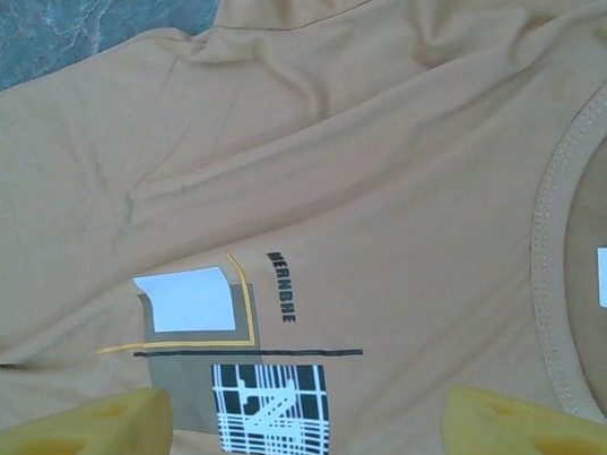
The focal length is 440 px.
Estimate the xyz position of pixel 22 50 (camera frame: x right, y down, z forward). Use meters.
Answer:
(-0.206, -0.129, 0.324)

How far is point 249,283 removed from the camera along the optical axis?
25.5 cm

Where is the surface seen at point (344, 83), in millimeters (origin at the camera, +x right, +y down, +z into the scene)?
(21, -73, 225)

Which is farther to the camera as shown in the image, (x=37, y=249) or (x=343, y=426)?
(x=37, y=249)

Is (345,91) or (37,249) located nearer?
(345,91)

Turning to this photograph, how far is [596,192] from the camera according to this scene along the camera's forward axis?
0.600 ft

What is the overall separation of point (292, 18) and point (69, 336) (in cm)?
26.8

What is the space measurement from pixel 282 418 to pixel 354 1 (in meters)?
0.23

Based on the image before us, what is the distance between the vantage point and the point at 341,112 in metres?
0.23

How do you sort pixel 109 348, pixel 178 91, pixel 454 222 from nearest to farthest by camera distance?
pixel 454 222 < pixel 178 91 < pixel 109 348

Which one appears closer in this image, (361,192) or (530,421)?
(530,421)

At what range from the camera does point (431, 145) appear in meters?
0.21

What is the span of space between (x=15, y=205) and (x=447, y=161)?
0.32m

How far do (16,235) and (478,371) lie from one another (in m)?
0.34

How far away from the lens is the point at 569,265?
0.19 metres

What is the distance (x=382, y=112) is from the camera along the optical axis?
218 millimetres

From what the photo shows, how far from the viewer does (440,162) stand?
0.21 m

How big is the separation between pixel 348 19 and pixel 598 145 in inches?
5.04

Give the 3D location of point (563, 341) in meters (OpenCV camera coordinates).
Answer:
(0.114, 0.050, 0.190)

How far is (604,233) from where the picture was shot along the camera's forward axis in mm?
182

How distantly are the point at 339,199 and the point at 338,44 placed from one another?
3.07 inches

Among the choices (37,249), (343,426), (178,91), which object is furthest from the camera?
(37,249)

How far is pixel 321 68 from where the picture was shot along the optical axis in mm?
230
